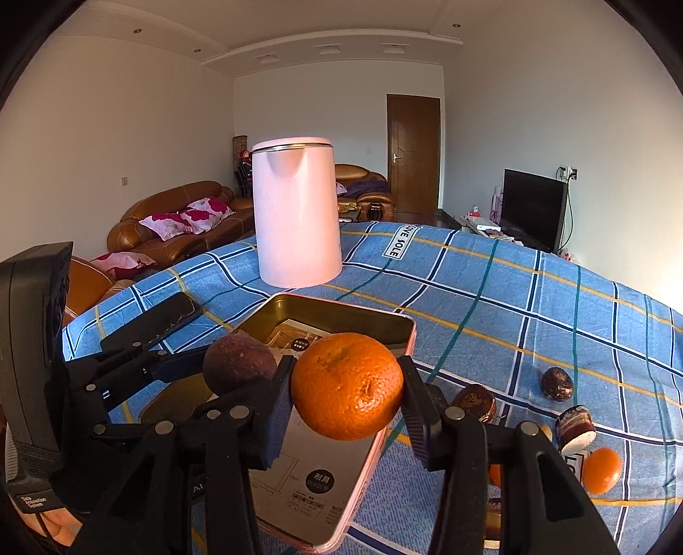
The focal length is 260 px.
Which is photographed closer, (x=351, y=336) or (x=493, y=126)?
(x=351, y=336)

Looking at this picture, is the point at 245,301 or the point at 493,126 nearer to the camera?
the point at 245,301

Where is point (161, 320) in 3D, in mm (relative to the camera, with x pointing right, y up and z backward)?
(-247, -36, -291)

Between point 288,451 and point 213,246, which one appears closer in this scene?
point 288,451

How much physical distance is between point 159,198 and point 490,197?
11.308ft

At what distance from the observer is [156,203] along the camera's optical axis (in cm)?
200.4

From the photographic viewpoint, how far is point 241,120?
350.4 centimetres

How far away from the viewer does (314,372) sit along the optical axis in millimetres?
93

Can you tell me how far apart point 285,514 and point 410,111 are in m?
4.617

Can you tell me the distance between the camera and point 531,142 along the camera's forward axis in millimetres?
1403

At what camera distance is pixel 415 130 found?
139.42 inches

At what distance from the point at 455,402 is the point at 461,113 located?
152.94 inches

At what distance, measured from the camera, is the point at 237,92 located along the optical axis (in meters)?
3.236

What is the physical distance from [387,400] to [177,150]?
3656mm

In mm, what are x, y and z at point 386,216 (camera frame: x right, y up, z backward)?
(532, 981, -3191)

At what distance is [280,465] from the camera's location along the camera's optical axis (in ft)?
0.494

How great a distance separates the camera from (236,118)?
347.6 centimetres

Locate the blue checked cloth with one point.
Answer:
(512, 299)
